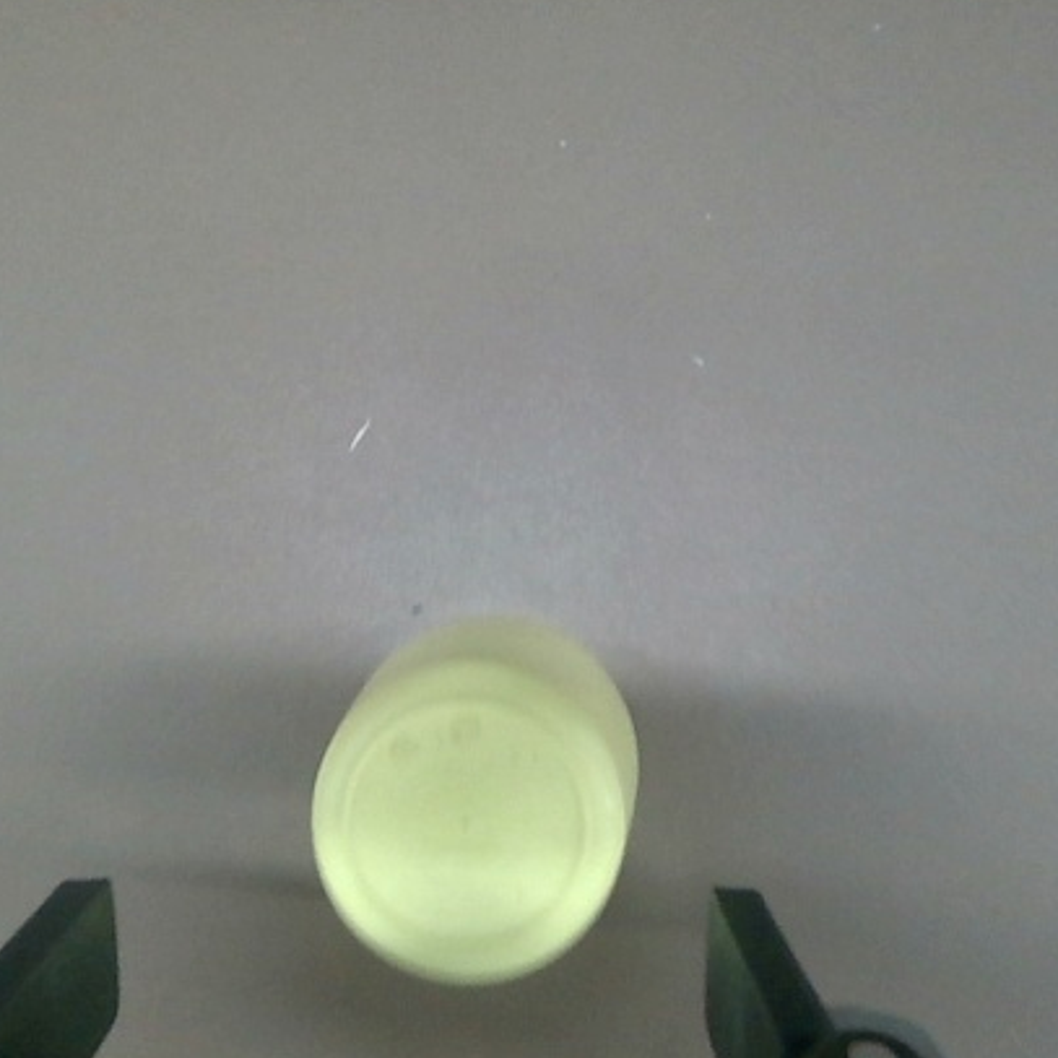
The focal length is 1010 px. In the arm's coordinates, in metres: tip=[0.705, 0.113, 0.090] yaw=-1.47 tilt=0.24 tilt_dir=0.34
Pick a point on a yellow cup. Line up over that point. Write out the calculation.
Yellow cup: at (474, 799)
Going straight down, the gripper lands at: (427, 900)
Gap right in the image: about 0.009 m
Gap up in the image: about 0.017 m
Image right, in the arm's axes = (cos(yaw), sin(yaw)) = (cos(-1.47), sin(-1.47)) = (0.101, -0.995)
Image up, in the arm's axes = (-sin(yaw), cos(yaw)) = (0.995, 0.101)
Move = gap right * image right + gap up * image up = 0.009 * (0.101, -0.995) + 0.017 * (0.995, 0.101) = (0.018, -0.007) m
New position = tip + move = (0.705, 0.113) + (0.018, -0.007) = (0.723, 0.106) m
Length of the move = sqrt(0.018^2 + (-0.007)^2) = 0.019 m
Already lined up (within 0.02 m)? 0.019 < 0.02, so yes
